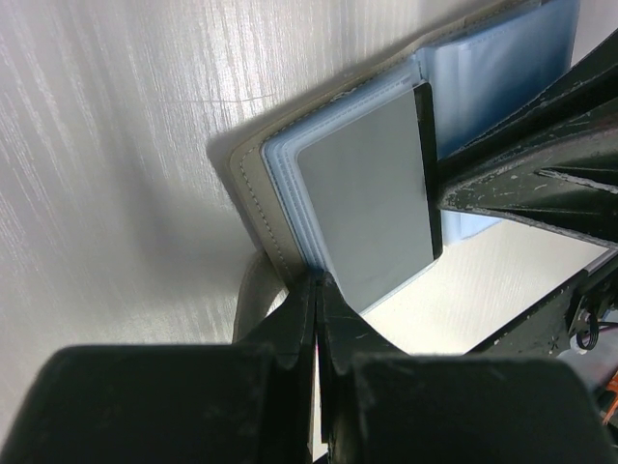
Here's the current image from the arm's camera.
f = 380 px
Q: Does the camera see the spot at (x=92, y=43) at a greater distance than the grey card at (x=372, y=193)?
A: Nope
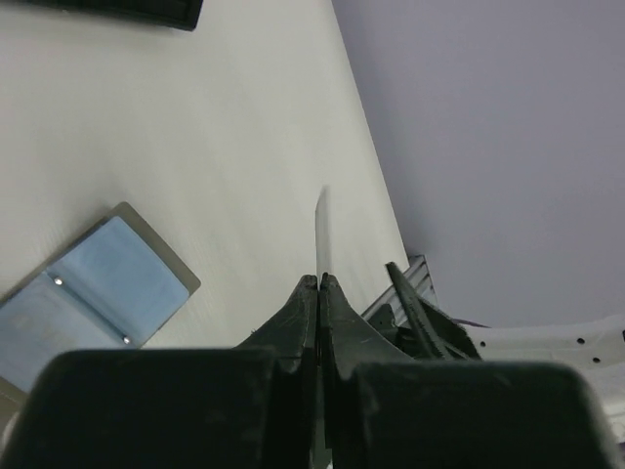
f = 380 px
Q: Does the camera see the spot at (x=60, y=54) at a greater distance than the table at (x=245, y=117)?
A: Nope
